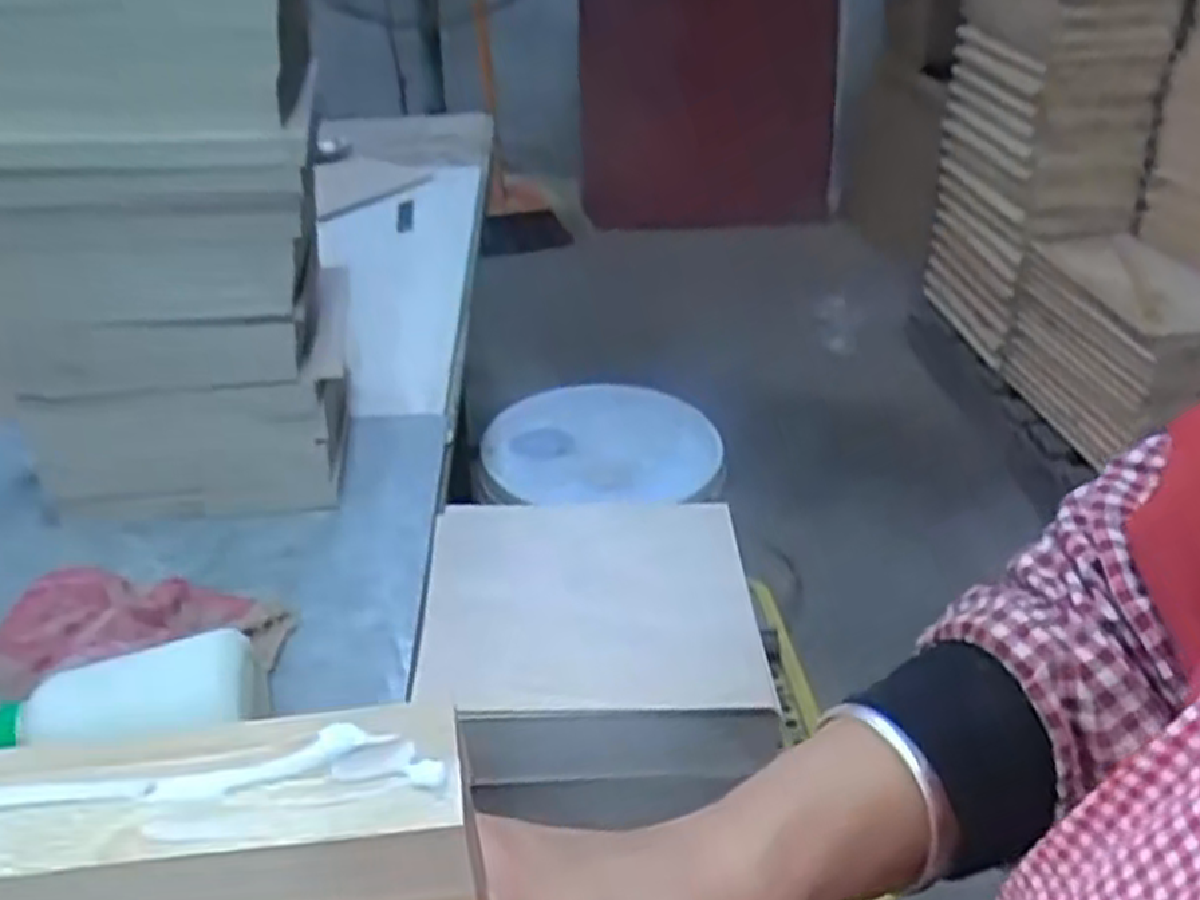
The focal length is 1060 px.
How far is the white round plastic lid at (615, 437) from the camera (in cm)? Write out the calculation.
Opposite edges: (479, 445), (724, 445)
Physical span ≈ 31.7 cm
Span in the image = 724 - 479 = 245 px
Depth = focal length × physical span / span in the image = 1060 × 31.7 / 245 = 137.2 cm
